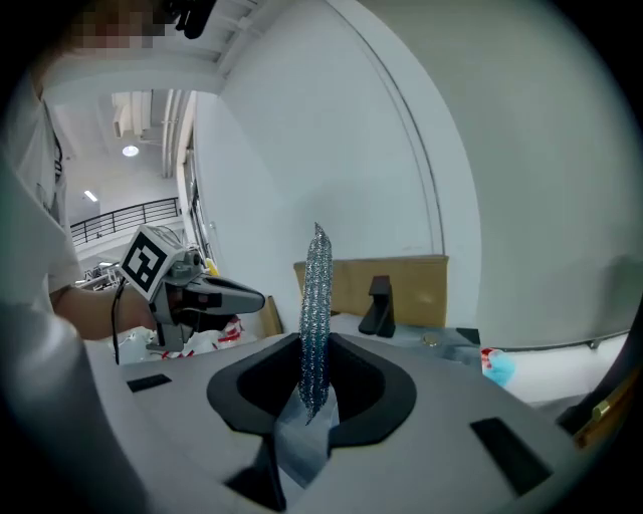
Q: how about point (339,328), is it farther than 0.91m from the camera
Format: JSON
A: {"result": false}
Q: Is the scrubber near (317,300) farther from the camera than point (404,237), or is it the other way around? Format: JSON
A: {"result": "point (404,237)"}
